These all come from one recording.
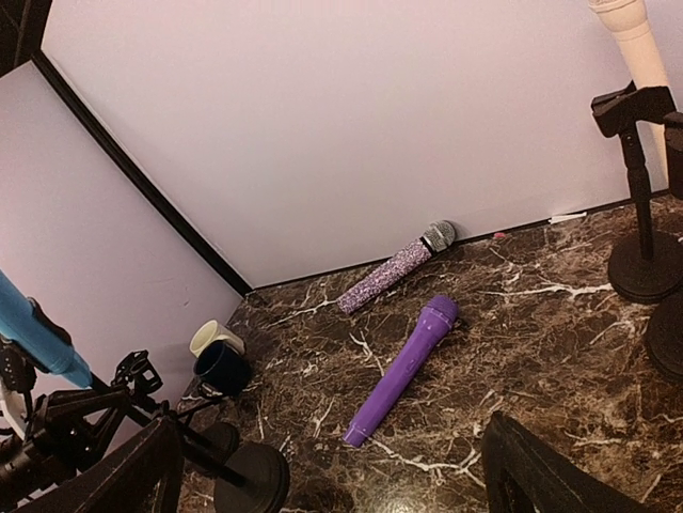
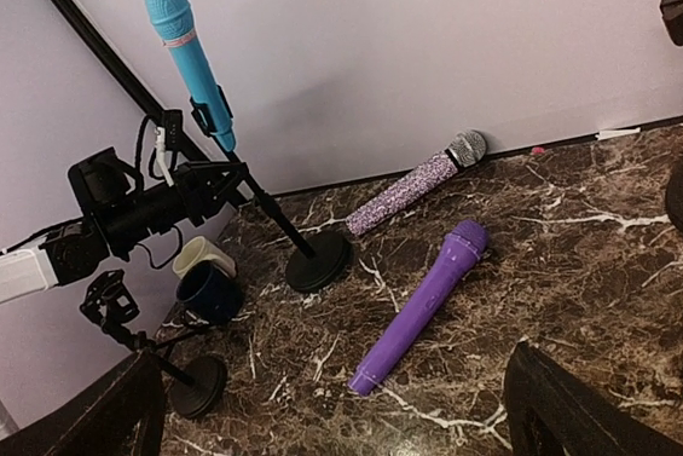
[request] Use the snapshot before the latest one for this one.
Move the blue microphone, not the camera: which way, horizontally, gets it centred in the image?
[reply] right
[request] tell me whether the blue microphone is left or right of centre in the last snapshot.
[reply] left
